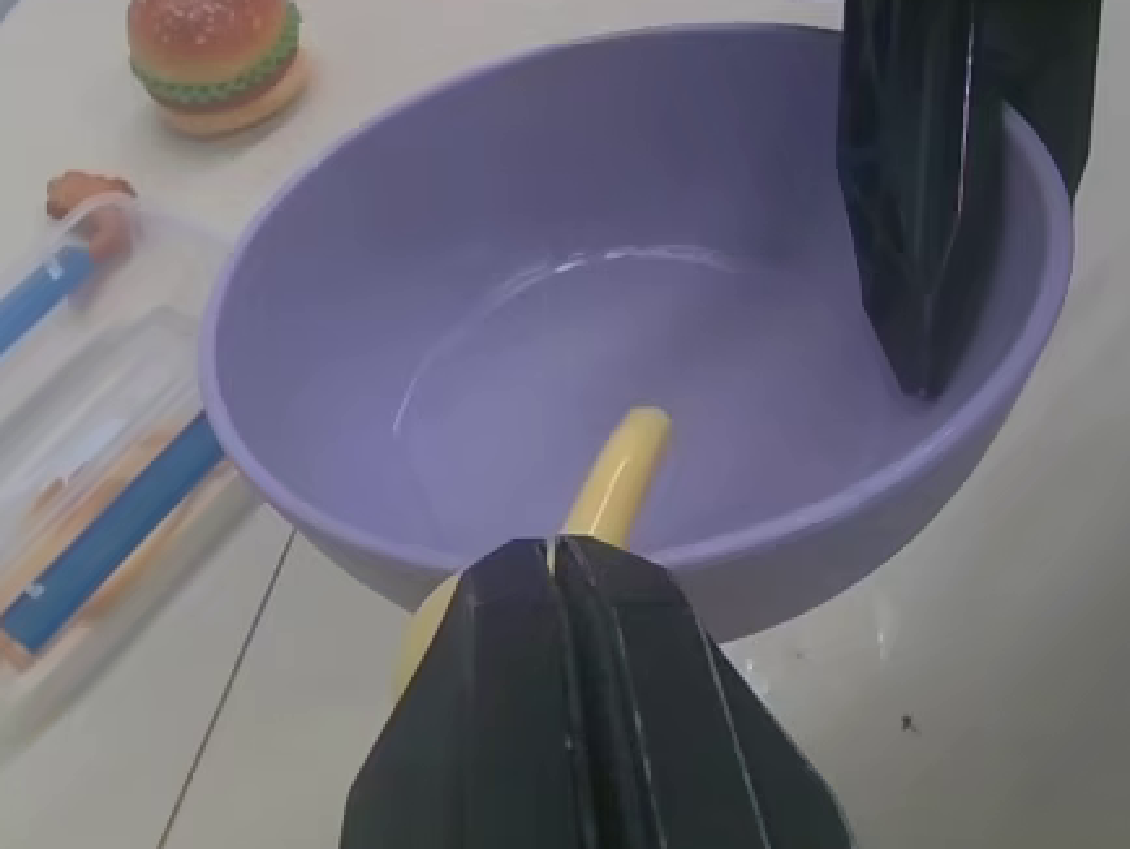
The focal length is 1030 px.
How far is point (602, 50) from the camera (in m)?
0.203
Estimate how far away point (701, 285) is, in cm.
21.4
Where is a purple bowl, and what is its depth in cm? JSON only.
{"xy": [584, 230], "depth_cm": 22.2}
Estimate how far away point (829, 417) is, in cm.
18.2
